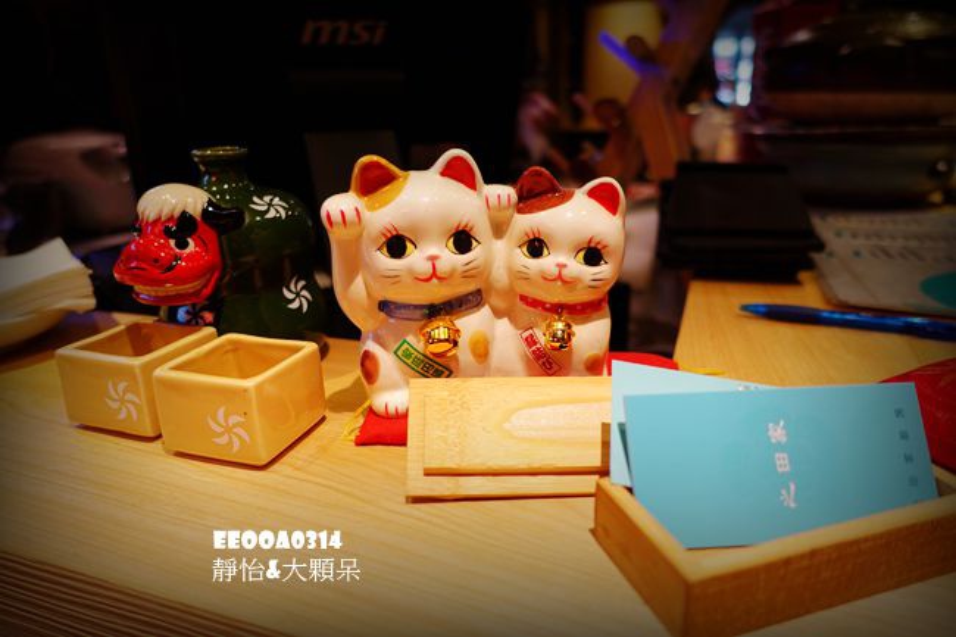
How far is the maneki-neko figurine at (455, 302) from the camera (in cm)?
27.1
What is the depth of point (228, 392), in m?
0.246
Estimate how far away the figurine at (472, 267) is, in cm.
27.1
